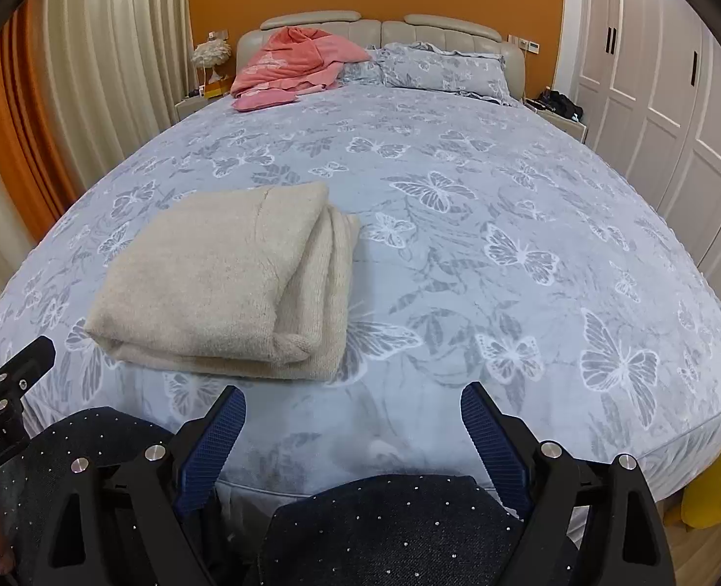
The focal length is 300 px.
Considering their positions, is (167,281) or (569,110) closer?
(167,281)

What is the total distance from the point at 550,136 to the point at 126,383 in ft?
4.344

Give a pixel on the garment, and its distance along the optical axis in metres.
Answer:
[225, 279], 0.221 metres

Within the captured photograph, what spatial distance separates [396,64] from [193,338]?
1576 millimetres

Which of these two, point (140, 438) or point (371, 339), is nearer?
point (140, 438)

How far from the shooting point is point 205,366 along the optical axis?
231 millimetres

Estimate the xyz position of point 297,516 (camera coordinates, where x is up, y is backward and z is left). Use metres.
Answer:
(-0.146, -0.155, 0.041)

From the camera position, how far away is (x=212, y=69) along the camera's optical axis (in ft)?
5.279

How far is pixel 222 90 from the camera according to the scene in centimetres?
153.7

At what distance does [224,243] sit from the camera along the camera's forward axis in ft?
0.829

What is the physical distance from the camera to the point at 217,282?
0.718ft

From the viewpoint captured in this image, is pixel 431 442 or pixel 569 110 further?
pixel 569 110

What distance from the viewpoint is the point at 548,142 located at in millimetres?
791

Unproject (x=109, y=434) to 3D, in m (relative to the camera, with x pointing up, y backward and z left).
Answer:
(-0.098, -0.141, 0.179)

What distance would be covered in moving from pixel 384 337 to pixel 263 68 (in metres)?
1.561

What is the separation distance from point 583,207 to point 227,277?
0.635 meters

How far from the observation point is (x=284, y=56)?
116.1cm

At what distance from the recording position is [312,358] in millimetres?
221
